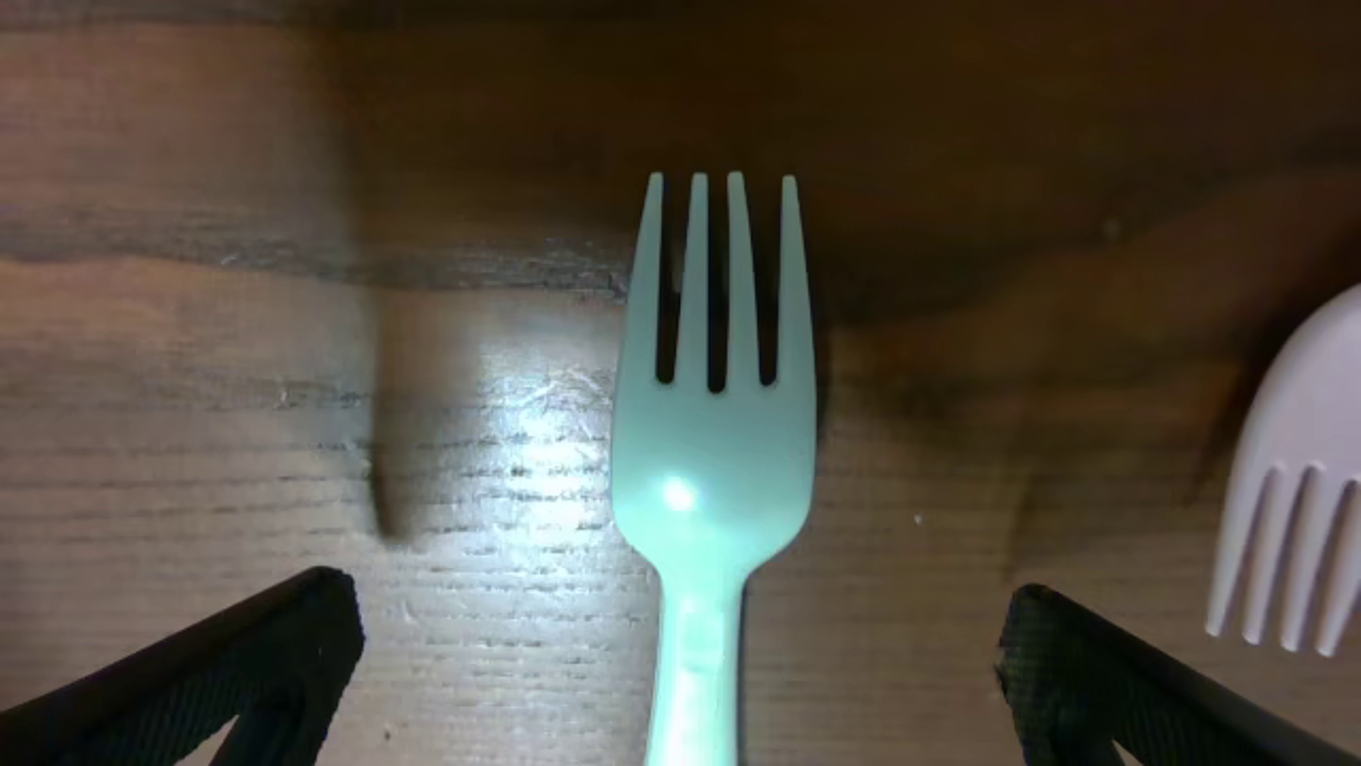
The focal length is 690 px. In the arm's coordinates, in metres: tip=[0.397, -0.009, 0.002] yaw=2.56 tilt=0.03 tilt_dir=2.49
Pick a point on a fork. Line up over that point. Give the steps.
Fork: at (709, 426)
Where the gripper would land: (672, 611)
Error right in the image: about 0.005 m
Error up in the image: about 0.031 m
Image right, in the arm's axes = (cos(yaw), sin(yaw)) = (cos(2.56), sin(2.56)) = (-0.836, 0.549)
Image up, in the arm's axes = (-sin(yaw), cos(yaw)) = (-0.549, -0.836)
Move = error right * image right + error up * image up = 0.005 * (-0.836, 0.549) + 0.031 * (-0.549, -0.836) = (-0.021, -0.023) m
Goal = tip + move = (0.397, -0.009) + (-0.021, -0.023) = (0.376, -0.032) m
Distance to move = sqrt((-0.021)^2 + (-0.023)^2) = 0.031 m
Already lined up (within 0.02 m)? 0.031 >= 0.02, so no
